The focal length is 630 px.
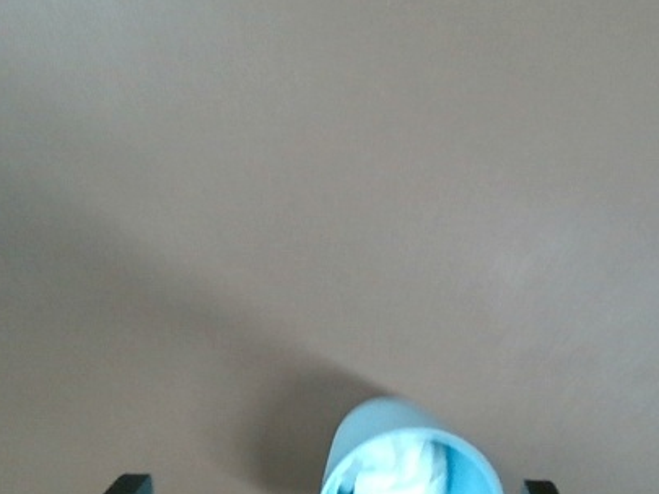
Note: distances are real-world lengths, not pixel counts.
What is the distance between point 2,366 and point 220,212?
0.423 feet

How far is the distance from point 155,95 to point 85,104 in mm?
33

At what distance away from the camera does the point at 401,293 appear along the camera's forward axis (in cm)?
31.5

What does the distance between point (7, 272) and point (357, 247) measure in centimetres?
16.7

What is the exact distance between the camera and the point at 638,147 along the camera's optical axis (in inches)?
12.39

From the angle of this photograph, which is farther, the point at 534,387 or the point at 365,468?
the point at 534,387

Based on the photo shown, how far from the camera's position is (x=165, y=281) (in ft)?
1.026

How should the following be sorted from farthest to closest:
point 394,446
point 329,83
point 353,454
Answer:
point 329,83, point 394,446, point 353,454

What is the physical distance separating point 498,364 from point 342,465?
0.389ft

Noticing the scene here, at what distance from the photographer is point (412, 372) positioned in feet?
1.041

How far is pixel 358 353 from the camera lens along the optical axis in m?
0.316

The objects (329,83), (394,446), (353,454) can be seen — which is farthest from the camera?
(329,83)

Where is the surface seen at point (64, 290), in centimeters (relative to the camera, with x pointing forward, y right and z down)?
(31.2, -12.7, 2.1)

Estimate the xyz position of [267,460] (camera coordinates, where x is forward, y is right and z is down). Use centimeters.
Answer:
(31.8, -3.1, 10.9)

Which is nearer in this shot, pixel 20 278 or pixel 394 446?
pixel 394 446

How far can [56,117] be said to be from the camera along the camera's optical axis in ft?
1.012

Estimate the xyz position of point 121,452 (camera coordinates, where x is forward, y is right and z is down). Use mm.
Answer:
(316, -103, 102)

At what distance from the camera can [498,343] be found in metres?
0.318

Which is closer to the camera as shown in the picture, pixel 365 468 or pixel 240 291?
pixel 365 468

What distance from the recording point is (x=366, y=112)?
31.1cm

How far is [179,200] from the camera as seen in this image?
1.021ft

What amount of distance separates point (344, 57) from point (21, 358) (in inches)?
8.40

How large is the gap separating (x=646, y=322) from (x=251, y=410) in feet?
0.691
